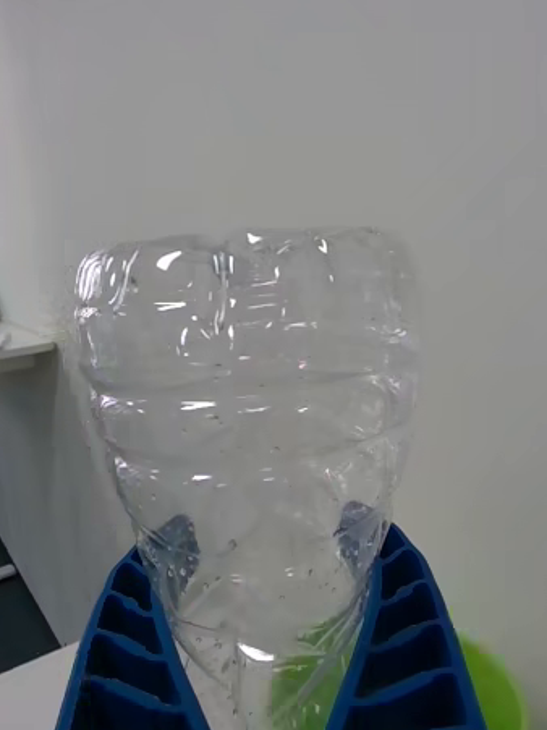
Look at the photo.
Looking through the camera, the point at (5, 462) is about 233 centimeters away.
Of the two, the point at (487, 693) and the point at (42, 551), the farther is the point at (42, 551).
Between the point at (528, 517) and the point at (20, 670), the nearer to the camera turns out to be the point at (528, 517).
